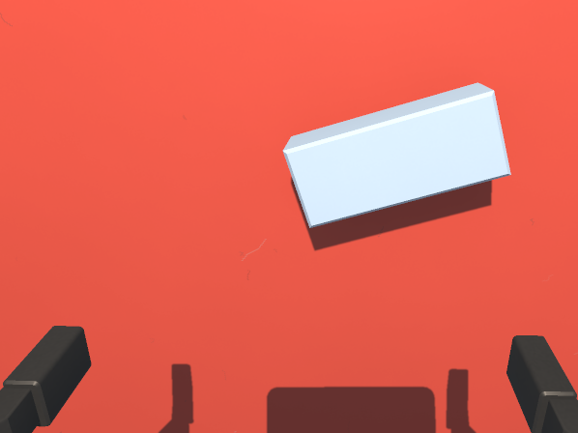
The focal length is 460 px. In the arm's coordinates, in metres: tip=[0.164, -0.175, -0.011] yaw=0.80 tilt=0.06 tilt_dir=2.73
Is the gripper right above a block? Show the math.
Block: at (398, 155)
Going straight down, the gripper lands at: (321, 226)
Offset right in the picture ≈ 0.025 m
Offset up in the picture ≈ 0.036 m
Picture right, in the arm's axes = (cos(yaw), sin(yaw)) = (cos(0.80), sin(0.80)) = (0.697, 0.717)
Picture up, in the arm's axes = (-sin(yaw), cos(yaw)) = (-0.717, 0.697)
Move = offset right × picture right + offset up × picture up = 0.025 × (0.697, 0.717) + 0.036 × (-0.717, 0.697) = (-0.008, 0.043) m
New position = tip + move = (0.164, -0.175) + (-0.008, 0.043) = (0.156, -0.132) m
Distance to move = √((-0.008)² + 0.043²) = 0.044 m
Lined up (within 0.02 m)? 0.044 ≥ 0.02, so no
